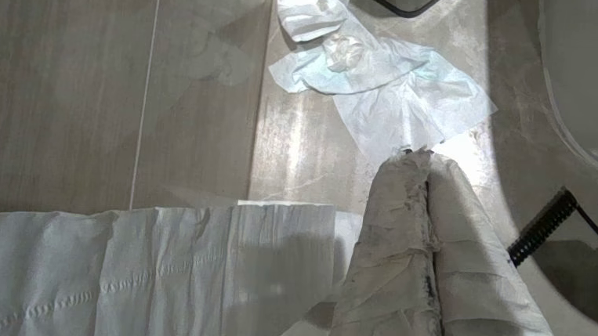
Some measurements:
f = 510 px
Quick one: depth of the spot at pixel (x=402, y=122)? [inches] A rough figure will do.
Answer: 24 inches
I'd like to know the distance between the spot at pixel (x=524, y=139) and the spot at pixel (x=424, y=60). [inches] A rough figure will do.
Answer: 6 inches
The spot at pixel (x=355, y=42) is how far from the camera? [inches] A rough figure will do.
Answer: 24 inches
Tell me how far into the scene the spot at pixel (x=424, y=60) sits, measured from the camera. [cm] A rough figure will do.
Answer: 60 centimetres
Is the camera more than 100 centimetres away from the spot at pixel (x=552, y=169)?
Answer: no
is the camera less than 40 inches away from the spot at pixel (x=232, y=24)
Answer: yes
